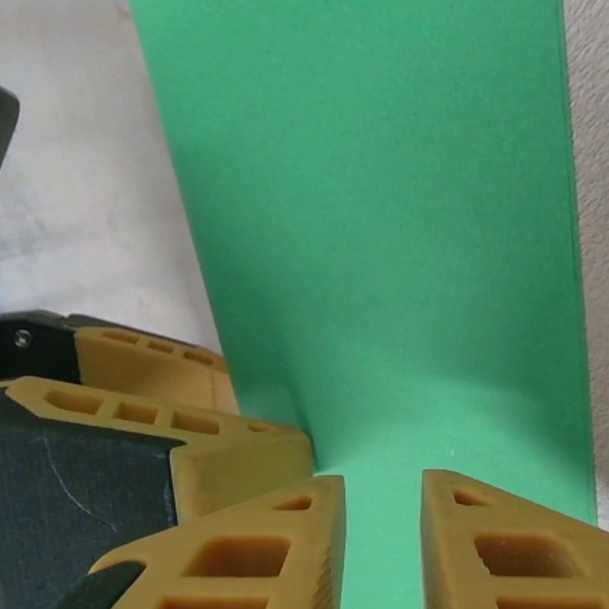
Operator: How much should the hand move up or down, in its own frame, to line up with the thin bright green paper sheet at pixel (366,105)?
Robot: 5.6cm up
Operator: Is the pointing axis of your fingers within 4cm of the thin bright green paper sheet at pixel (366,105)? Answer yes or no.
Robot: No
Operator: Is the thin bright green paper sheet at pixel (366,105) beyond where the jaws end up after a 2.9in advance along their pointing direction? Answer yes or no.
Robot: No
